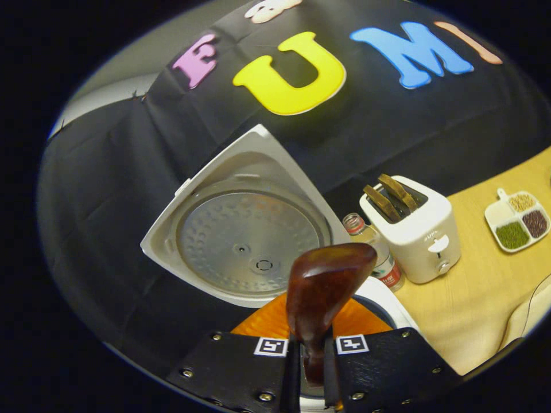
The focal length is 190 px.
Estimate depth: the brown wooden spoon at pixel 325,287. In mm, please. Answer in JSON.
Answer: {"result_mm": 61}
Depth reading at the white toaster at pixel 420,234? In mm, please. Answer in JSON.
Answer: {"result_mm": 196}
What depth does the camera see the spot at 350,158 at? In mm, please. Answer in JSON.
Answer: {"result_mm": 482}
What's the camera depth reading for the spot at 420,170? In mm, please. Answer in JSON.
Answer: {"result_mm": 410}
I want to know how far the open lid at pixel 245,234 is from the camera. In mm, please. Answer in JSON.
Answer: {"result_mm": 216}
